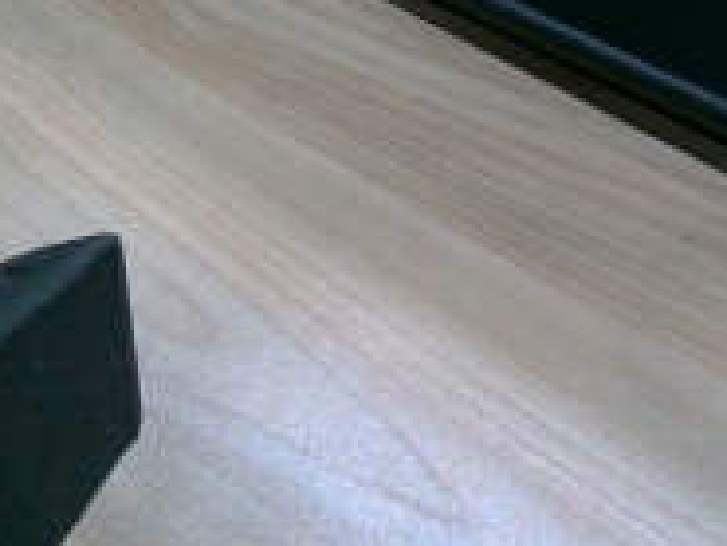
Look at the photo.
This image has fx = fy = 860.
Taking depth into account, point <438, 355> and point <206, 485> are 2 in apart.
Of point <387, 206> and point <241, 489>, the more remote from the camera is point <387, 206>.
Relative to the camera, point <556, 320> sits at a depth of 8 in.
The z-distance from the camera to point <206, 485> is 7 in.
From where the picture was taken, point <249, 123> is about 9 in away.
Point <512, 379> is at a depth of 8 in.
